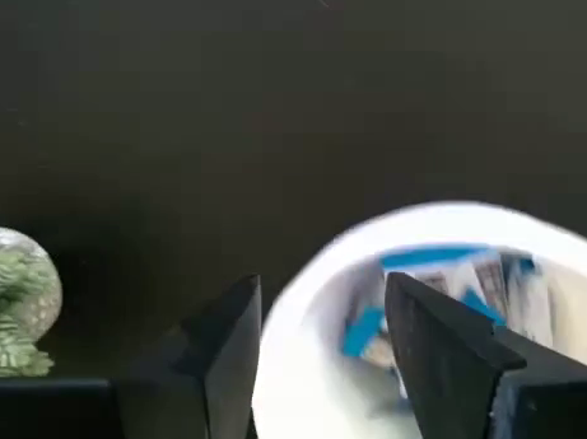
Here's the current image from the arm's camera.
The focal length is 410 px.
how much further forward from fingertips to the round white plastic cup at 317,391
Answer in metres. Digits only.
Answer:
0.054
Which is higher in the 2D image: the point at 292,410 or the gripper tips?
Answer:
the gripper tips
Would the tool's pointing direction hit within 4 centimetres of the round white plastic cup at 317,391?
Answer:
no
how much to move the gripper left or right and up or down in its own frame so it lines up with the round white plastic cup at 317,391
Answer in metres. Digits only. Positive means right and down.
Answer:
[0.002, 0.085]
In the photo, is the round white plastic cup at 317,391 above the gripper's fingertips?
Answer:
no
